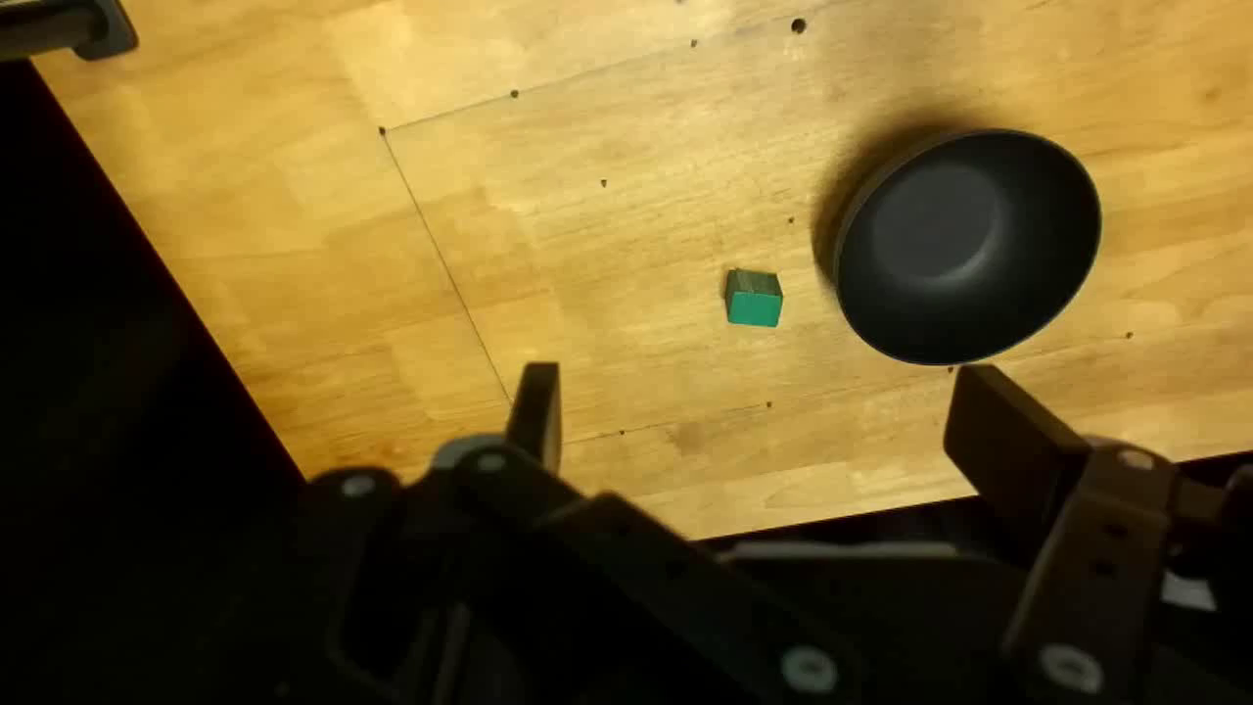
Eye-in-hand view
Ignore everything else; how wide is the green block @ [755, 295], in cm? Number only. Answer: 4.2
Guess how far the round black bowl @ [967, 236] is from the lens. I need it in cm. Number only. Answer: 54.1
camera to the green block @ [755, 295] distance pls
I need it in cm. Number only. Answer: 54.3
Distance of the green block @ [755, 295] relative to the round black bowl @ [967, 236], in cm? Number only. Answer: 16.5
